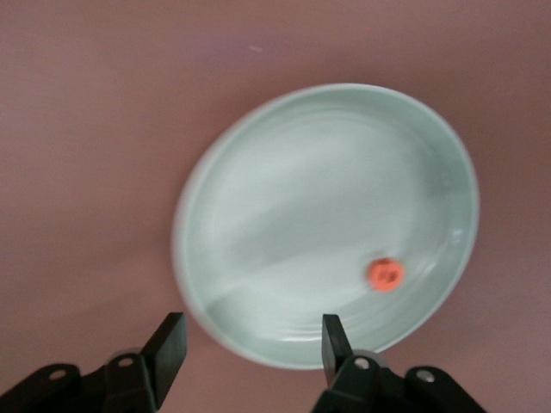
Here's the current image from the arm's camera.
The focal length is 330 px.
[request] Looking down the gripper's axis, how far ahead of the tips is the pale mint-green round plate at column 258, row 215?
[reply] about 2.4 in
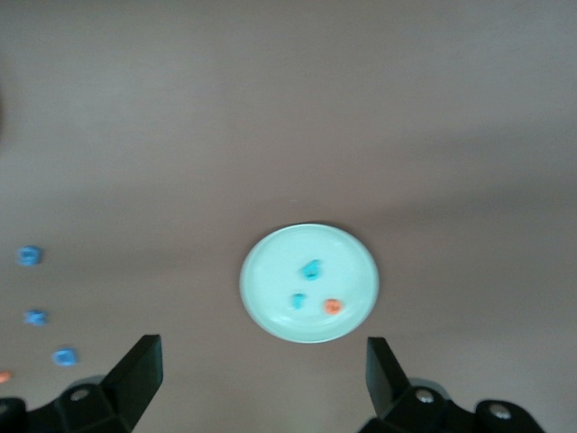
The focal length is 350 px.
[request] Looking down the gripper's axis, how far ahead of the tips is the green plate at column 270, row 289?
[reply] about 14.6 in
